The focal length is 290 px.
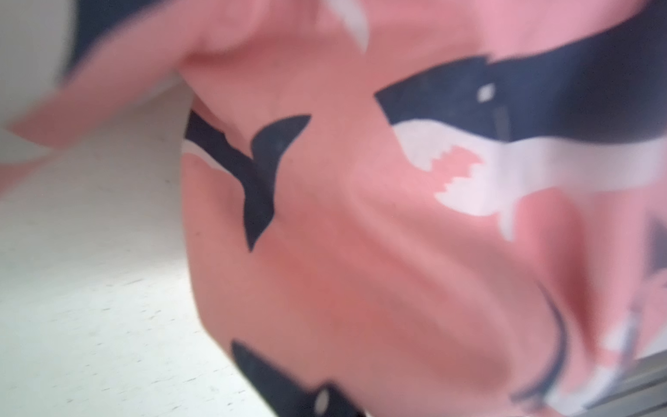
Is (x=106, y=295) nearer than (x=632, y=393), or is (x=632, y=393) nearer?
(x=106, y=295)

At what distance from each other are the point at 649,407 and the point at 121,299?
1.256ft

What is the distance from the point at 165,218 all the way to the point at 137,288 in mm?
36

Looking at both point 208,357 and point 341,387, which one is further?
point 208,357

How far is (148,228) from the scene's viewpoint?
12.7 centimetres

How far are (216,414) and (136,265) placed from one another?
3.76 inches

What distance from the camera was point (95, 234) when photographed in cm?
12.4

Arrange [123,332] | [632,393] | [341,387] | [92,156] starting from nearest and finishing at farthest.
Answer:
1. [341,387]
2. [92,156]
3. [123,332]
4. [632,393]

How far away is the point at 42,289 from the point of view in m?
0.126

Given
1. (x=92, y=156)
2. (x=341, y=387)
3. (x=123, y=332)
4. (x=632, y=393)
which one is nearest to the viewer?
(x=341, y=387)

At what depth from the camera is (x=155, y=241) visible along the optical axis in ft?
0.425

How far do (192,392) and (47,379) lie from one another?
0.225 ft

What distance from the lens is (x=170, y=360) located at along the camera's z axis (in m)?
0.148

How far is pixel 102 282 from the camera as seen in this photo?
13.0 centimetres

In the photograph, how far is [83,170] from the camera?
0.116 m

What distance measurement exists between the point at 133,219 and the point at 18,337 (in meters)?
0.079

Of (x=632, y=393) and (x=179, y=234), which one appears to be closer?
(x=179, y=234)

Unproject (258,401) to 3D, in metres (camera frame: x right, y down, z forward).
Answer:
(-0.044, 0.106, 0.166)

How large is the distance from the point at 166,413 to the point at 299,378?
13.9 centimetres

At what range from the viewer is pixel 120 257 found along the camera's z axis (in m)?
0.129

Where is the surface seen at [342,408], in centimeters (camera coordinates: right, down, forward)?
(0.2, 4.5, 6.9)

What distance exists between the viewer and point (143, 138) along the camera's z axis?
0.117 m

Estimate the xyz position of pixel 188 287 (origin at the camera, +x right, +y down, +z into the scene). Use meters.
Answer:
(-0.071, 0.036, 0.138)
